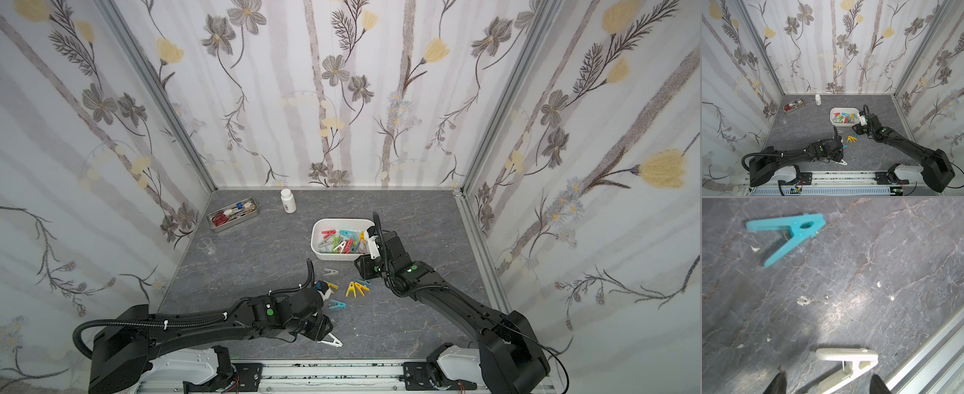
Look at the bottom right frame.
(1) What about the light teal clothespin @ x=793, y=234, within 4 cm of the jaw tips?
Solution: no
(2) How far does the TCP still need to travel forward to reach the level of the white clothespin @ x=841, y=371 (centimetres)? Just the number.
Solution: 3.8
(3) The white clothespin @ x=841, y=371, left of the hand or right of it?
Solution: right
